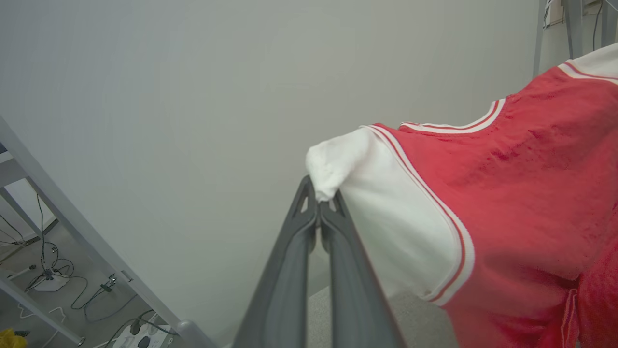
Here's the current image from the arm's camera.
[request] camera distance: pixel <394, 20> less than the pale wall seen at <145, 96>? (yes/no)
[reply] No.
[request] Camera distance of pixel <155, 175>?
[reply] Roughly 442 millimeters.
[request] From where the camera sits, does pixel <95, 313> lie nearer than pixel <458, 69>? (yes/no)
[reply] No.
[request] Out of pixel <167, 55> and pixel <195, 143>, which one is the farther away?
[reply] Pixel <195, 143>.
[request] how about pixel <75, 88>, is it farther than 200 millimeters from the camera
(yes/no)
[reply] Yes.
